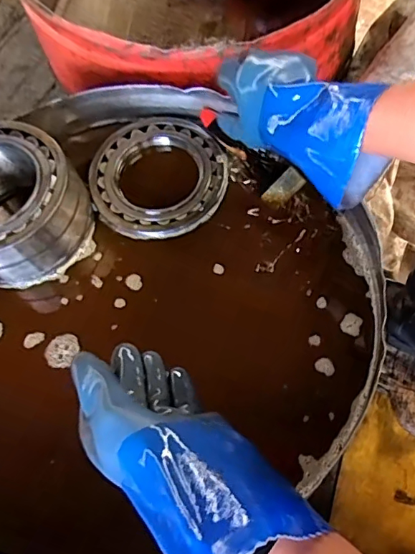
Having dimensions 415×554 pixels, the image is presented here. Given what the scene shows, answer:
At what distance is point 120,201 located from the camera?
2.123 ft

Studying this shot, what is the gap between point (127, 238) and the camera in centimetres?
63.6

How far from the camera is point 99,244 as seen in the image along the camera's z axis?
637 mm

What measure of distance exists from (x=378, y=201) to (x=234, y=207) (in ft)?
1.27

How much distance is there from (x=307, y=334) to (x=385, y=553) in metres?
0.43

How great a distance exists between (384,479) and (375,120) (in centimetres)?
59.7

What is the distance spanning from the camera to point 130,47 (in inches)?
27.27

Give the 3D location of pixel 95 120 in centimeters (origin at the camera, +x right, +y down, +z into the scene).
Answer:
(-14.5, -21.2, 71.7)

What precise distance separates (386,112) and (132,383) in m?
0.31

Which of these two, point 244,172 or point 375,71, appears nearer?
point 244,172

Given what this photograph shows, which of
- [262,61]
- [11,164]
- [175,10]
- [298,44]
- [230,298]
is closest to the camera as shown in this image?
[262,61]

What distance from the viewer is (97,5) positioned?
1.00 metres

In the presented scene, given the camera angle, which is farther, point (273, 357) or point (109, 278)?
point (109, 278)

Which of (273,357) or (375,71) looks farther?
(375,71)

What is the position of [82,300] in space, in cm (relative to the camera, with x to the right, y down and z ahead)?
(-14.2, 3.0, 60.7)

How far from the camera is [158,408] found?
0.40 metres

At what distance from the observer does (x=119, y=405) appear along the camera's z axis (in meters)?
0.32

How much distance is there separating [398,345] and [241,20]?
700 millimetres

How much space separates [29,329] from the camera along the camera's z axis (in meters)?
0.60

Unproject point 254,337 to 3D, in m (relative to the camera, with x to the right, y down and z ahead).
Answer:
(0.057, 0.071, 0.555)

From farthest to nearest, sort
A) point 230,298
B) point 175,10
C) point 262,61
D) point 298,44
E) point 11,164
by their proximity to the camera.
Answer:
point 175,10, point 298,44, point 11,164, point 230,298, point 262,61

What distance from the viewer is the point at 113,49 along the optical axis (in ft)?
2.31

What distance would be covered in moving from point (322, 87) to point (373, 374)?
0.30m
